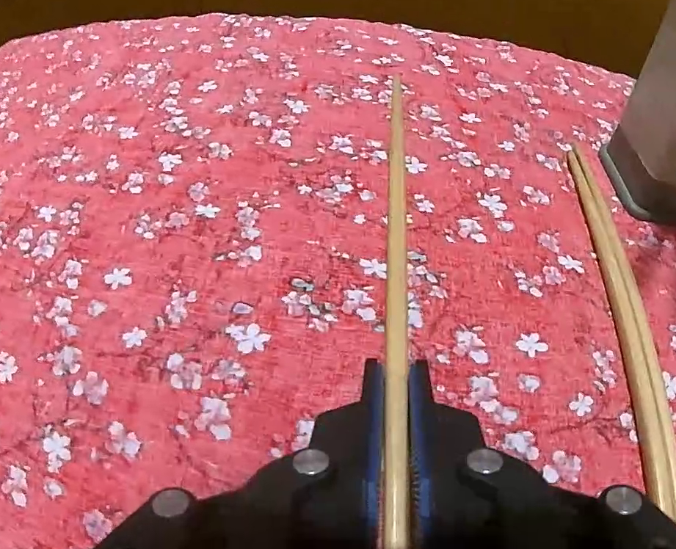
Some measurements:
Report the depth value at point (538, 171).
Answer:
19.6cm
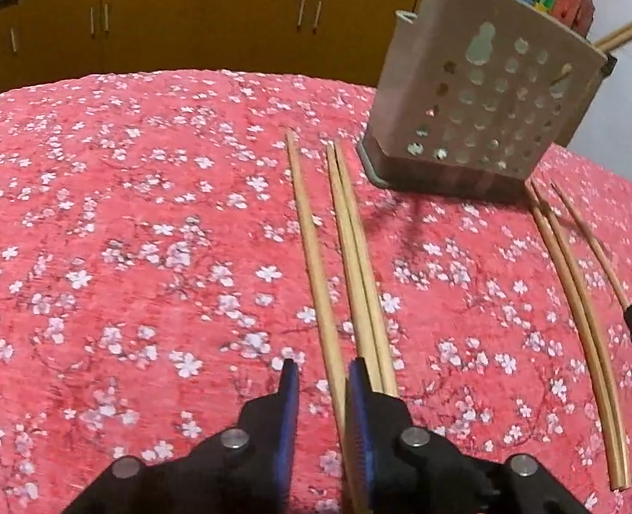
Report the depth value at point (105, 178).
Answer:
18.9cm
